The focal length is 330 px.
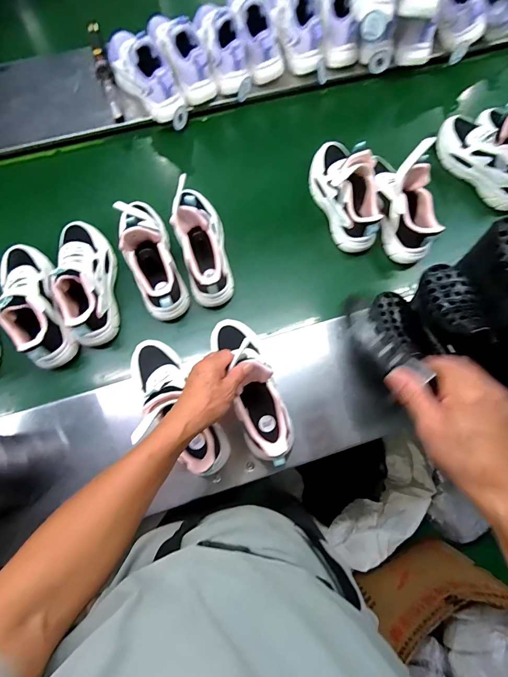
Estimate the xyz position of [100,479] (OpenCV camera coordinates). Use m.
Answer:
(-0.158, 0.145, 0.341)

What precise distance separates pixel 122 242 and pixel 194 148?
36.0 cm

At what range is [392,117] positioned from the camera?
31.83 inches

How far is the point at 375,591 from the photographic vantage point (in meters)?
0.965

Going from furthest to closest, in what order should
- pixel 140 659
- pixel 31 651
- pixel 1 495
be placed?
pixel 1 495 → pixel 31 651 → pixel 140 659

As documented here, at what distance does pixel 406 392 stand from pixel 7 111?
0.998 meters

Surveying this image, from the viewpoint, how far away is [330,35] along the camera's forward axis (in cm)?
74.7

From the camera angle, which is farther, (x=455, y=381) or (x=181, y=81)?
(x=181, y=81)

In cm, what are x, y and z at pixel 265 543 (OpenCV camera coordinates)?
(1.4, 24.2, 39.0)

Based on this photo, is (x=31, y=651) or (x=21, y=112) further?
(x=21, y=112)

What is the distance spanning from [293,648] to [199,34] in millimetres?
1011

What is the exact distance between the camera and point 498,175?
698 millimetres

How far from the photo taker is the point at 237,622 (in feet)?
0.812

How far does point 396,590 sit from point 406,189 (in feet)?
3.449

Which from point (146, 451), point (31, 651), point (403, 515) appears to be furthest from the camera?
point (403, 515)

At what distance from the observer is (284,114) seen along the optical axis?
806mm

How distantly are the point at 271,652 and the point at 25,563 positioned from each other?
215mm

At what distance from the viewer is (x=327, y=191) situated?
0.693 metres

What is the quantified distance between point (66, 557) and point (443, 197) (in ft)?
3.079

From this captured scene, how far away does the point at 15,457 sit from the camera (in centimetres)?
55.3

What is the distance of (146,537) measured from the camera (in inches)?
20.71

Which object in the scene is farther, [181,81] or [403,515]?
[403,515]

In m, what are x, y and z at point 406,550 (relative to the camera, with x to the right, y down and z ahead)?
(0.498, 0.694, 1.078)
